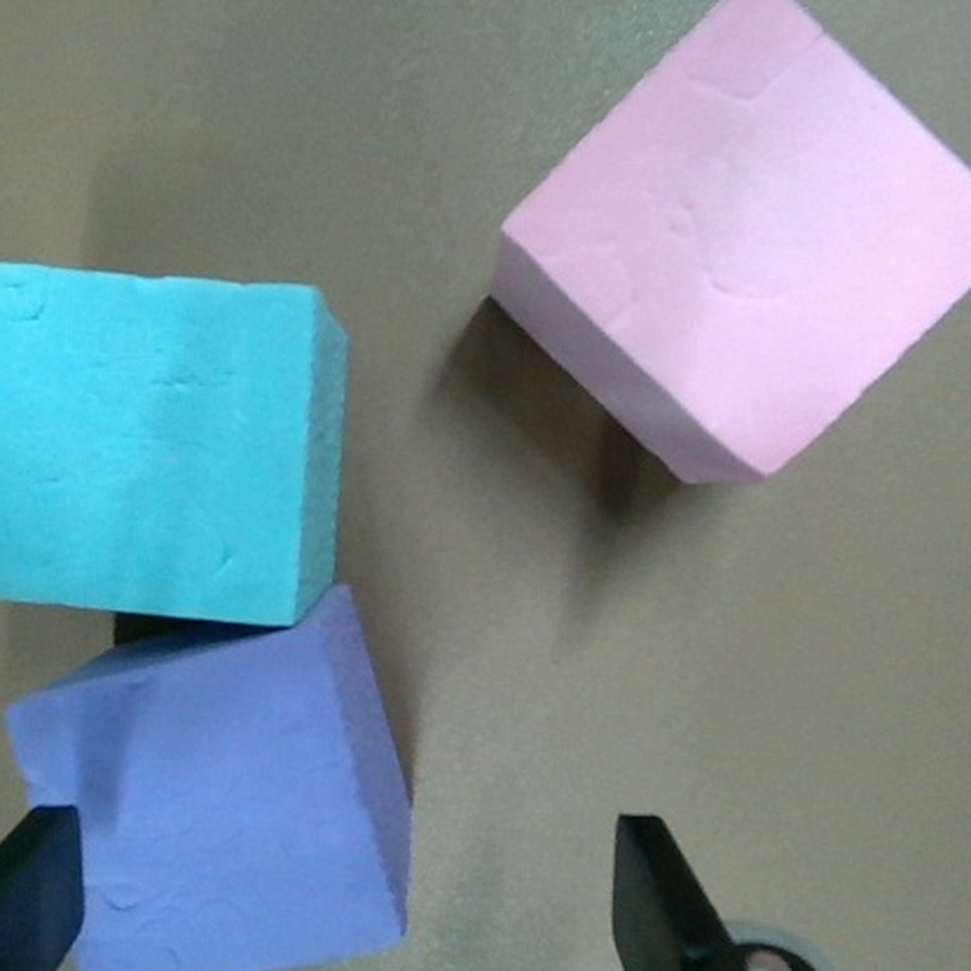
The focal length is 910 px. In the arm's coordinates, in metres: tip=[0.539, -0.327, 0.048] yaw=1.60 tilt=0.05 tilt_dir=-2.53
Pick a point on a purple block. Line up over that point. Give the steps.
Purple block: pixel (228, 801)
Spot straight below the gripper: (350, 860)
Error right in the picture ≈ -0.021 m
Error up in the picture ≈ 0.012 m
Picture right, in the arm's axes = (cos(yaw), sin(yaw)) = (cos(1.60), sin(1.60)) = (-0.029, 1.000)
Picture up, in the arm's axes = (-sin(yaw), cos(yaw)) = (-1.000, -0.029)
Move = error right * picture right + error up * picture up = -0.021 * (-0.029, 1.000) + 0.012 * (-1.000, -0.029) = (-0.011, -0.021) m
New position = tip + move = (0.539, -0.327) + (-0.011, -0.021) = (0.528, -0.348) m
Distance to move = sqrt((-0.011)^2 + (-0.021)^2) = 0.024 m
Already lined up (within 0.02 m)? 0.024 >= 0.02, so no
